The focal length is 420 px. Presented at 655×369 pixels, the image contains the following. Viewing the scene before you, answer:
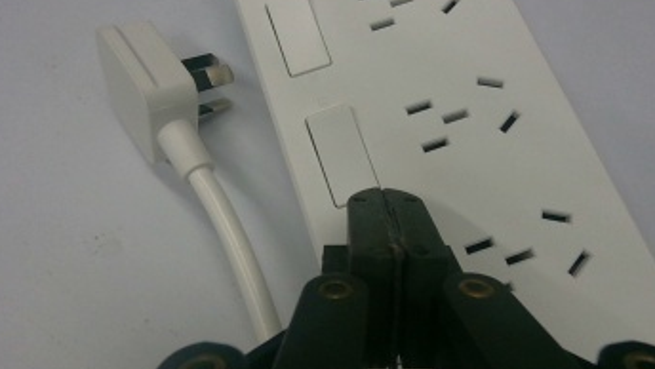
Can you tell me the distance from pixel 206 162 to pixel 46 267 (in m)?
0.072

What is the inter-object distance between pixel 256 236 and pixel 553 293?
9.2 centimetres

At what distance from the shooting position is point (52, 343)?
0.450ft

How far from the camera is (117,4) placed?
177 mm

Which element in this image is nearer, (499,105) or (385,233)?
(385,233)

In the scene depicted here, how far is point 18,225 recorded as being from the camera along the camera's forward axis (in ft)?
0.494

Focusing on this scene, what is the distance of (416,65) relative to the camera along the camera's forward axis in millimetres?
126

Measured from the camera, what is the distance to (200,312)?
0.447 ft

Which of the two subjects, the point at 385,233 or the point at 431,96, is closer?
the point at 385,233

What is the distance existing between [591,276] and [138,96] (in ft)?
0.442

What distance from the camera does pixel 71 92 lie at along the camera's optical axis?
0.545ft

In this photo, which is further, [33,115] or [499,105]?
[33,115]

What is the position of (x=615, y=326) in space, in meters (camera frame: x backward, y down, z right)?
(-0.099, 0.036, 0.073)

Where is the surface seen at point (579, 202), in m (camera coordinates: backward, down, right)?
(-0.109, 0.005, 0.069)

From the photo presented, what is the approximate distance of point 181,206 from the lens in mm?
148

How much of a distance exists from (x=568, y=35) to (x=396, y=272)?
131 mm

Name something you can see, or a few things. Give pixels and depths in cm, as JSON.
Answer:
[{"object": "power strip", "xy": [476, 126], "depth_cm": 11.9}]

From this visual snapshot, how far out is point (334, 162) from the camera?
120 mm
